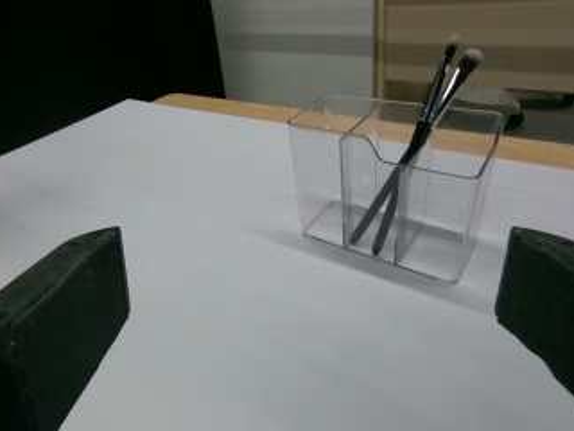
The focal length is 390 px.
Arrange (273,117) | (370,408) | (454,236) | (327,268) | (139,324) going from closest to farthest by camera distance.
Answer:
1. (370,408)
2. (454,236)
3. (139,324)
4. (327,268)
5. (273,117)

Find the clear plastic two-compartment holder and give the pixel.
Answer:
(393, 184)

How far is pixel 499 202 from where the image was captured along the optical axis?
33.6cm

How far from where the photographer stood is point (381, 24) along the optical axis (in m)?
1.402

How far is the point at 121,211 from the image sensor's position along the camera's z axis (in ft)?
1.299

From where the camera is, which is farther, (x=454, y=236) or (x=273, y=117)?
(x=273, y=117)

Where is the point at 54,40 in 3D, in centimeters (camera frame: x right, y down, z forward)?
(-73.0, -55.0, 119.5)

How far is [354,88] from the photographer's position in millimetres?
1584

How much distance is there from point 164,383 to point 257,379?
0.057 m

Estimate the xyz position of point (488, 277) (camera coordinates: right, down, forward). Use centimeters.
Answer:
(13.9, 4.3, 27.1)

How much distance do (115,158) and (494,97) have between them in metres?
1.772

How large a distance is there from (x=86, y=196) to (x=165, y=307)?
21.9cm

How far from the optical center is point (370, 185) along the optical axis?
0.850 feet

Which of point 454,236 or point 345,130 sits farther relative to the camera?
point 345,130

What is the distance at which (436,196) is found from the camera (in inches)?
9.22

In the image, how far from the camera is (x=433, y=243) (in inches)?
10.07

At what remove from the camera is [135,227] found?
369mm

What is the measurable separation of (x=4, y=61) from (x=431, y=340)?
133.7 centimetres
